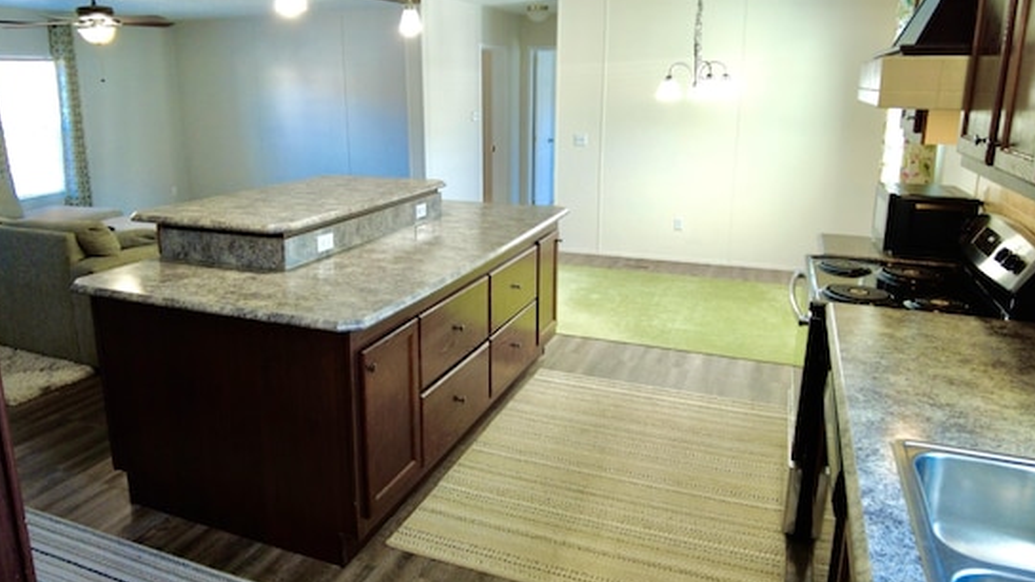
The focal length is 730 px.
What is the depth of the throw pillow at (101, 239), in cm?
418.4
